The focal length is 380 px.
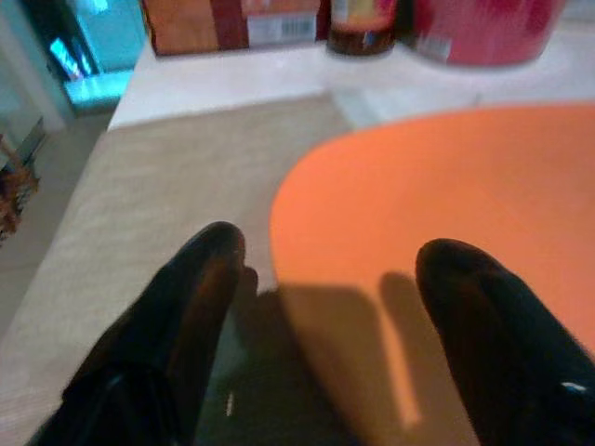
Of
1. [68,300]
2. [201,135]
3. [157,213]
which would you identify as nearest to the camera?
[68,300]

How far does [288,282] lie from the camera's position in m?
0.133

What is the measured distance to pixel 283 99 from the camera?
0.910 feet

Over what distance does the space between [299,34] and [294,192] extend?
0.253 m

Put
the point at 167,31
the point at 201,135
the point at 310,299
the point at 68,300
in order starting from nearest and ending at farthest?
the point at 310,299, the point at 68,300, the point at 201,135, the point at 167,31

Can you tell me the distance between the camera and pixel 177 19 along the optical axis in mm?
342

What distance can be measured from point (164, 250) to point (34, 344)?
2.28 inches

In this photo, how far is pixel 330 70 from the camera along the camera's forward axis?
0.321 metres

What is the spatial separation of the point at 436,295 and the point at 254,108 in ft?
0.707

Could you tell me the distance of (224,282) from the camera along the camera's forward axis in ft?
0.297

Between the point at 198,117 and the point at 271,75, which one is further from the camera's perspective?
the point at 271,75

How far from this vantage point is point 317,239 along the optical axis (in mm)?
149

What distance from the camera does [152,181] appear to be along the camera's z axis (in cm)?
21.1

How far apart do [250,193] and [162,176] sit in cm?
5.8

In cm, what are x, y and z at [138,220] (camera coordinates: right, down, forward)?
(-8.1, -0.2, 18.6)

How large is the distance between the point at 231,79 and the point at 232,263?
263 millimetres

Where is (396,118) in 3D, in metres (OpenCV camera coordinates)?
(0.062, -0.071, 0.249)

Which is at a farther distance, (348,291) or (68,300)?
(68,300)

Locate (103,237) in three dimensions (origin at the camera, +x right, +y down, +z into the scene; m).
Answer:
(-0.095, 0.006, 0.180)

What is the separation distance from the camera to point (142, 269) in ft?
0.530

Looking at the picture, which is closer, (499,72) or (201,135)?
(201,135)

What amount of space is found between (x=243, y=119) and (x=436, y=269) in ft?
0.650

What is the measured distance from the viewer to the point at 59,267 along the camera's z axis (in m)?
0.169
